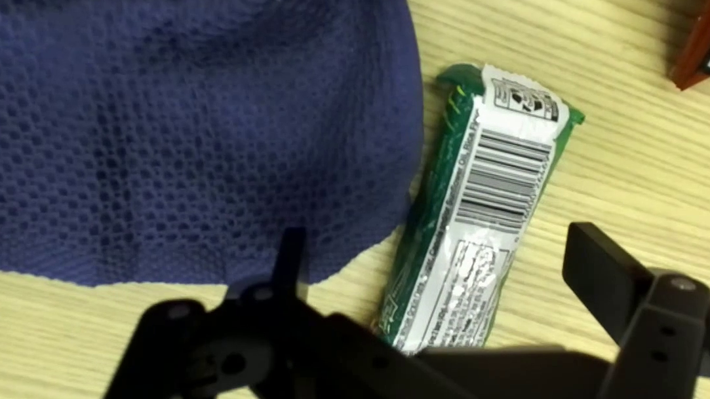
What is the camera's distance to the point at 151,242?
176 millimetres

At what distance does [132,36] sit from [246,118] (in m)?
0.043

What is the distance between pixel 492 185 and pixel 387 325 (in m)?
0.066

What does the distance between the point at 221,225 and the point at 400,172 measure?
0.069 metres

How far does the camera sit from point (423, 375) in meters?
0.080

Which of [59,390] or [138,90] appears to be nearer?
[138,90]

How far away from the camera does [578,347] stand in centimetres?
21.6

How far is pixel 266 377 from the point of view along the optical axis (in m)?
0.106

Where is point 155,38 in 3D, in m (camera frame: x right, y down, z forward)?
(-0.061, -0.049, 0.145)

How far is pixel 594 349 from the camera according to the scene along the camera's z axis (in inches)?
8.56

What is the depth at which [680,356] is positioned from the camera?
0.271ft

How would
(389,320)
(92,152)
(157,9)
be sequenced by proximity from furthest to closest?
(389,320)
(92,152)
(157,9)

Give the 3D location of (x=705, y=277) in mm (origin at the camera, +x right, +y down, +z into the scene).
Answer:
(150, 33, 209)

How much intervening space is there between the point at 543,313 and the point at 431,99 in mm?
106

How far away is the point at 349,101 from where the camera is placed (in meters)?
0.158

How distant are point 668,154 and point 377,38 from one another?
126mm

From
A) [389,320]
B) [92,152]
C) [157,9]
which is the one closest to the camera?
[157,9]

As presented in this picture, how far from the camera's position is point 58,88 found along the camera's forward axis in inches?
6.01

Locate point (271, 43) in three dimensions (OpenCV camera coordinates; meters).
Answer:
(-0.027, -0.051, 0.156)

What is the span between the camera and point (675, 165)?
7.48 inches

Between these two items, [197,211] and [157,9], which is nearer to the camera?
[157,9]

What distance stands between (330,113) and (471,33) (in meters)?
0.057

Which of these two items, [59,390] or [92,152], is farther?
[59,390]
